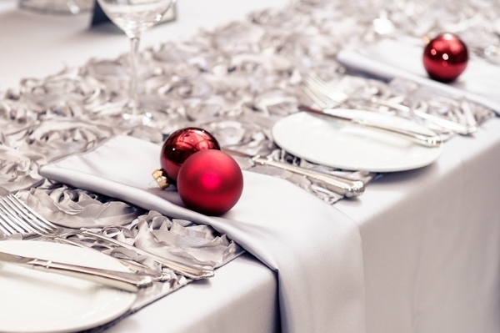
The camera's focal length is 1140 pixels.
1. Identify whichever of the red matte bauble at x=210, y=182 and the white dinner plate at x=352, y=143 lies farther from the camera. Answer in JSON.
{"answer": "white dinner plate"}
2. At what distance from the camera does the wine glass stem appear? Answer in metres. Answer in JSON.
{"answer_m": 1.3}
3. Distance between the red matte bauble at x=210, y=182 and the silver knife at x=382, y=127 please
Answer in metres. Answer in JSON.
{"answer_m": 0.3}
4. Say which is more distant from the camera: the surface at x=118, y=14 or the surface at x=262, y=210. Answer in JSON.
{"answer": "surface at x=118, y=14"}
